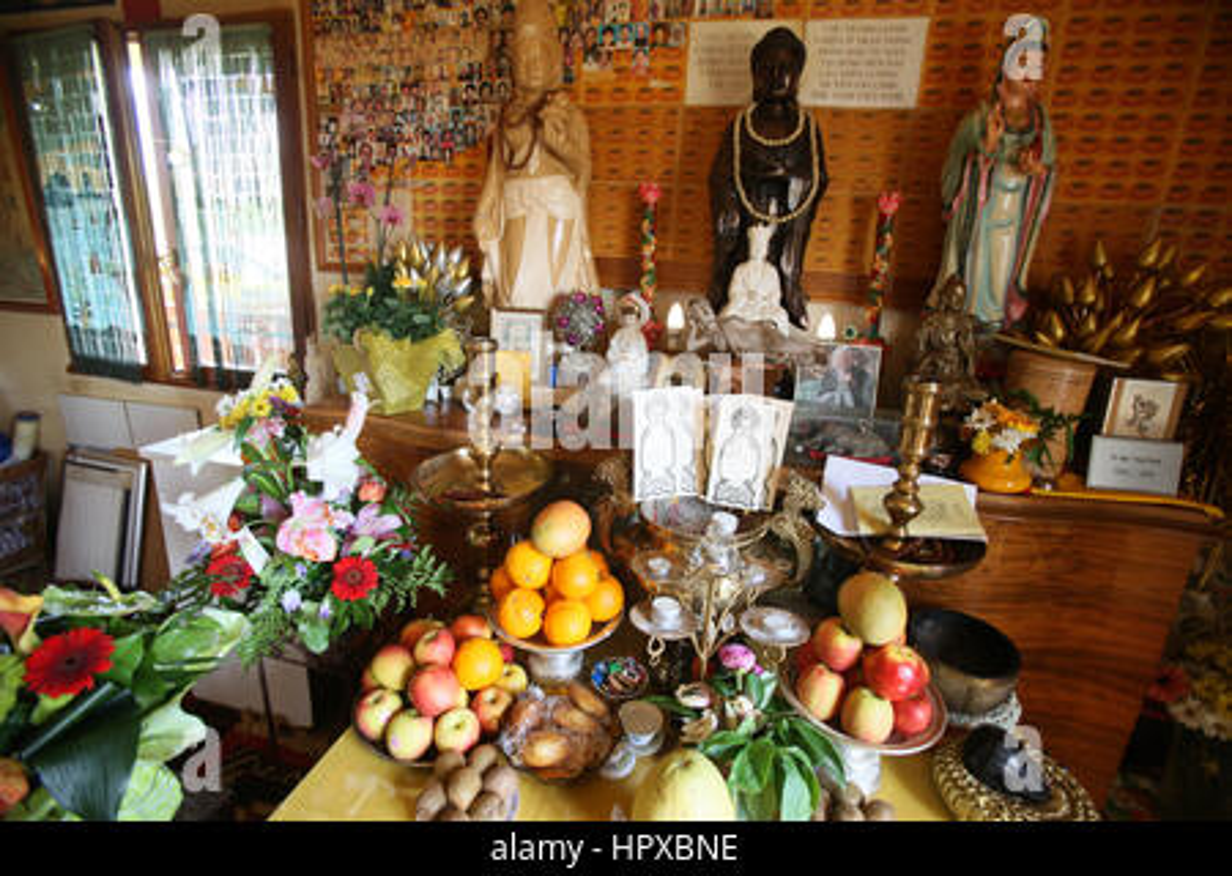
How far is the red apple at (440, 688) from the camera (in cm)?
96.0
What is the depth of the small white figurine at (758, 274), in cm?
167.6
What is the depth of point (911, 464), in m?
1.066
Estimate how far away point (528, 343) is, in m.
1.797
